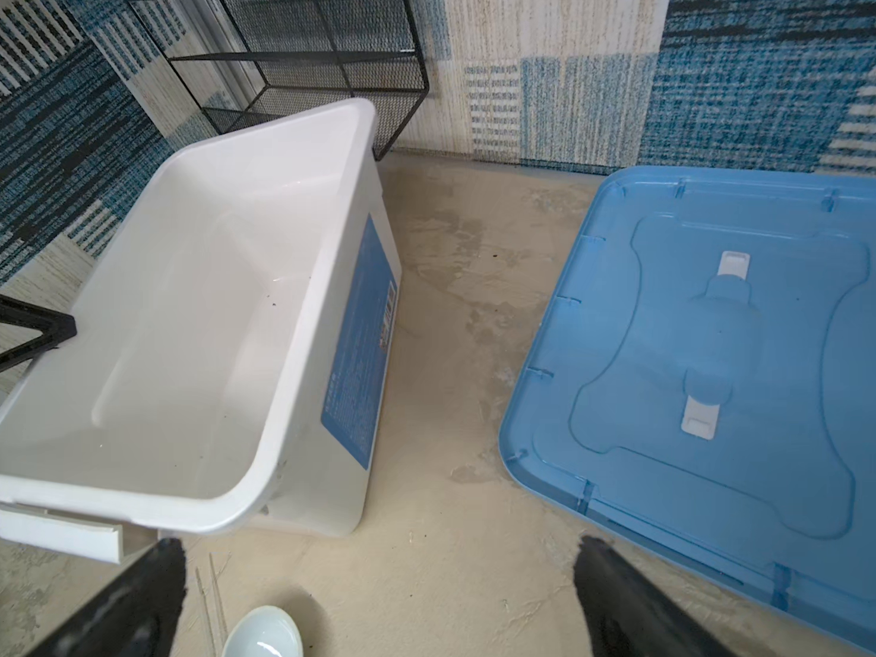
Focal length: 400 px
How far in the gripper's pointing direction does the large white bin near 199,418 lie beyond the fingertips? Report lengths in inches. 10.3 in more.
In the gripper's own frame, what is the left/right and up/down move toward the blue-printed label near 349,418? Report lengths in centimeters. To center the blue-printed label near 349,418 on the tool axis, the gripper moves 2.0 cm to the left and 9.0 cm down.
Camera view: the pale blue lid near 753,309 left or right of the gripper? Right, no doubt.
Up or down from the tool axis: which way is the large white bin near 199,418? For pointing at the large white bin near 199,418, the required vertical shift in the end effector's frame is down.
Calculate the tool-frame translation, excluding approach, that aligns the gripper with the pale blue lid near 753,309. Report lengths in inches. The in-plane displacement from the gripper axis to the pale blue lid near 753,309 amounts to 11.5 in to the right and 1.4 in down.
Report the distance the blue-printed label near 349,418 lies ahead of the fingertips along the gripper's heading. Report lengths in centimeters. Around 17.1 cm forward.
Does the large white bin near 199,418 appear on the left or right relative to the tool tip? Should be left.
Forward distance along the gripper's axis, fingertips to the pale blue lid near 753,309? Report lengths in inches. That'd be 8.8 in.
